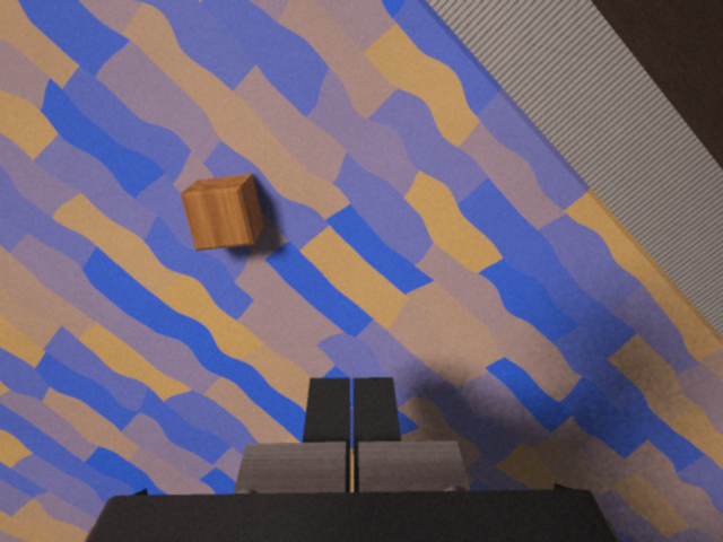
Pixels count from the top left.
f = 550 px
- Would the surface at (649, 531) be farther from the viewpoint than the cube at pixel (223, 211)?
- Yes
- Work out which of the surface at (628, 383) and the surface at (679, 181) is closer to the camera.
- The surface at (628, 383)
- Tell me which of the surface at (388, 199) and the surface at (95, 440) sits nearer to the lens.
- The surface at (388, 199)
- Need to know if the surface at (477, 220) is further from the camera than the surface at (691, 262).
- No
